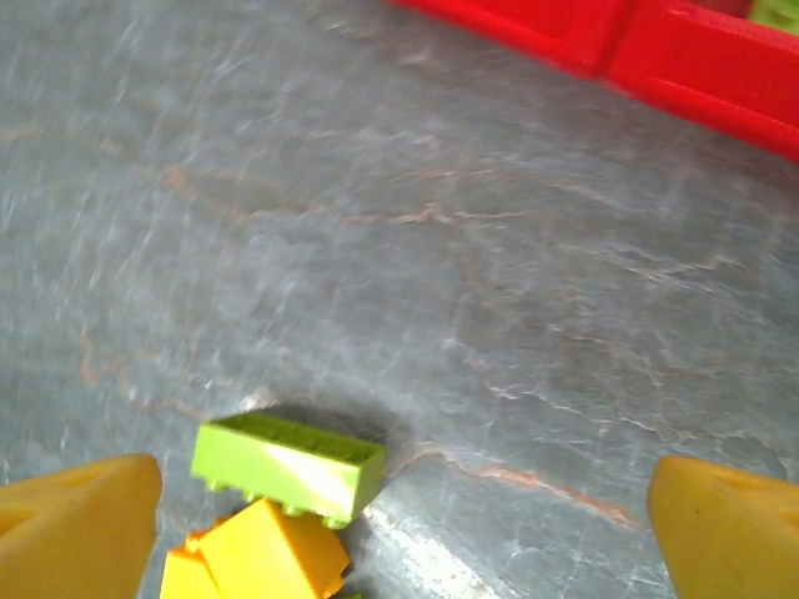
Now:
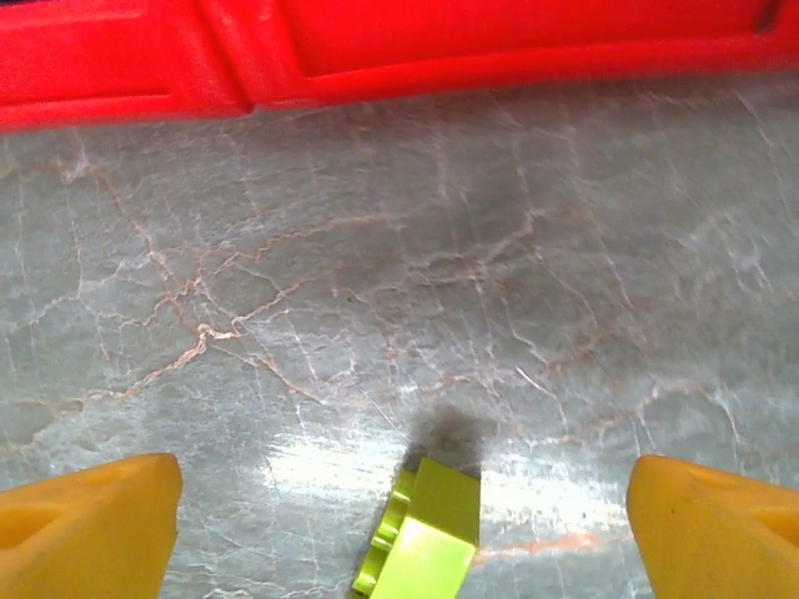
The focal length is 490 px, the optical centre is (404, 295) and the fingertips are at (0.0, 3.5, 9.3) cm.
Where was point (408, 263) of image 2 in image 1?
[609, 243]
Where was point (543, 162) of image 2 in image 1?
[749, 229]
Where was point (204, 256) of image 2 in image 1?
[464, 160]
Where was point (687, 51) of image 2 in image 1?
out of view
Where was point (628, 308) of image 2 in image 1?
[754, 361]
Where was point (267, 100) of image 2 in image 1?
[613, 79]
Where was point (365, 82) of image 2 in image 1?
[686, 101]
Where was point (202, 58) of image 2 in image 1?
[602, 28]
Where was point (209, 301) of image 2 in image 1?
[448, 190]
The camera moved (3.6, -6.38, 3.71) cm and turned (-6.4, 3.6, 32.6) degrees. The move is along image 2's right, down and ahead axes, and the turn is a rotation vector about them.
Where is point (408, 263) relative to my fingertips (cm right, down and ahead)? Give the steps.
In image 1: (609, 243)
Lens distortion: small
Without the rotation = (609, 243) rotated by (6.4, -3.6, -32.6) degrees = (505, 96)
Parallax in y = 96 − 263 = -167 px
Pixels from centre = 96 − 295 = -199 px
Depth = (focal length × move down − pixels from centre × move ahead) ÷ parallax = (490 × (-6.38) − (-199) × 3.71) ÷ (-167) = (-3126.2 − (-738.29)) ÷ (-167) = -2387.91 ÷ (-167) = 14.3 cm
Right of the camera = (x − centre x) × depth ÷ focal length = (408 − 404) × 14.3 ÷ 490 = 0.1 cm
Down from the camera = (y − centre y) × depth ÷ focal length = (263 − 295) × 14.3 ÷ 490 = -0.9 cm
From the fingertips = (right, down, depth) − fingertips = (0.1, -0.9, 14.3) − (0.0, 3.5, 9.3) = (0.1, -4.4, 5.0) cm
Between the fingers? no
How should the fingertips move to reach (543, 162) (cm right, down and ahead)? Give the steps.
In image 1: (749, 229)
Lens distortion: small
Without the rotation = (749, 229) rotated by (6.4, -3.6, -32.6) degrees = (616, 9)
Parallax in y = 9 − 162 = -153 px
Pixels from centre = 9 − 295 = -286 px
Depth = (focal length × move down − pixels from centre × move ahead) ÷ parallax = (490 × (-6.38) − (-286) × 3.71) ÷ (-153) = (-3126.2 − (-1061.06)) ÷ (-153) = -2065.14 ÷ (-153) = 13.5 cm
Right of the camera = (x − centre x) × depth ÷ focal length = (543 − 404) × 13.5 ÷ 490 = 3.8 cm
Down from the camera = (y − centre y) × depth ÷ focal length = (162 − 295) × 13.5 ÷ 490 = -3.7 cm
From the fingertips = (right, down, depth) − fingertips = (3.8, -3.7, 13.5) − (0.0, 3.5, 9.3) = (3.8, -7.2, 4.2) cm
Between the fingers? no
